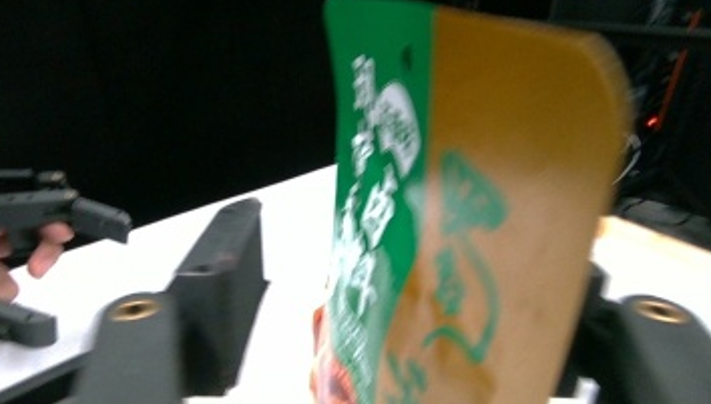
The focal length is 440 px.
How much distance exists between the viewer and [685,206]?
170.5 centimetres

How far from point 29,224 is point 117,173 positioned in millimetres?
890

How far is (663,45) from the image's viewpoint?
3.075 feet

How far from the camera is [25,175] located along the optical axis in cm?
28.0

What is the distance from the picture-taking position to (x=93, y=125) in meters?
1.00

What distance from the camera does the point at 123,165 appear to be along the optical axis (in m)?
1.07

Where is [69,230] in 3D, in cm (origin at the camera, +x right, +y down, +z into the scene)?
(-20.1, 2.0, 29.3)

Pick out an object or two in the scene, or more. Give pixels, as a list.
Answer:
- pouch (448, 224)

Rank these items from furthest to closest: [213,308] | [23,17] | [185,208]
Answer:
1. [185,208]
2. [23,17]
3. [213,308]

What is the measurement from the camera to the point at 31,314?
0.690 feet

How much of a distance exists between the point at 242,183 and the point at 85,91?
46.6 cm

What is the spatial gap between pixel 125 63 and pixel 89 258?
727 mm

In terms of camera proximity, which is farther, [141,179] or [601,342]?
[141,179]

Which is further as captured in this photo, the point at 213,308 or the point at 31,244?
the point at 31,244

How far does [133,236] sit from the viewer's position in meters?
0.47

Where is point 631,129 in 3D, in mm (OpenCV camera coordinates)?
(1043, -272, 1714)

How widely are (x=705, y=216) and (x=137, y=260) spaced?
5.584 ft

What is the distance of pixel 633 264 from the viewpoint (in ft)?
1.28
